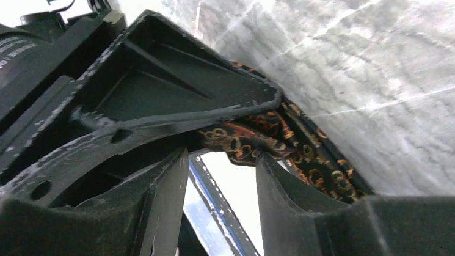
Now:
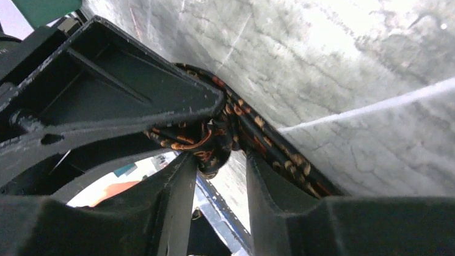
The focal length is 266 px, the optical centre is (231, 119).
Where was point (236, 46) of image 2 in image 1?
[408, 102]
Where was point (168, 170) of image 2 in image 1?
on the gripper
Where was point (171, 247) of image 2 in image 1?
on the gripper
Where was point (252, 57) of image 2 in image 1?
[437, 122]
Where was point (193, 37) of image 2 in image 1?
[315, 68]
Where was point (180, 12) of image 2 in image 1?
[309, 37]
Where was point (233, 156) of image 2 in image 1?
hidden
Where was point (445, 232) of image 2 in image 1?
on the gripper
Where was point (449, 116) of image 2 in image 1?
out of view
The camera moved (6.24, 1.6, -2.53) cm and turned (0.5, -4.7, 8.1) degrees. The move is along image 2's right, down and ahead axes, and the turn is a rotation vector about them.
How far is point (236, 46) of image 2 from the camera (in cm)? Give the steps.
Match in image 1: (408, 102)
Lens distortion: small
Without the rotation = (408, 102) rotated by (-0.5, 4.7, -8.1) degrees = (437, 76)
Parallax in x = 437 - 236 = 201 px
Pixels from centre = 437 - 231 = 206 px
Depth = (focal length × move right - pixels from centre × move ahead) / parallax = (266 × 6.24 - 206 × (-2.53)) / 201 = (1659.84 - (-521.18)) / 201 = 2181.02 / 201 = 10.9 cm
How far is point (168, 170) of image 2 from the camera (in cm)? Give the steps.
Match in image 1: it moves with the camera, so can't triangulate
Depth by eye ≈ 10.8 cm
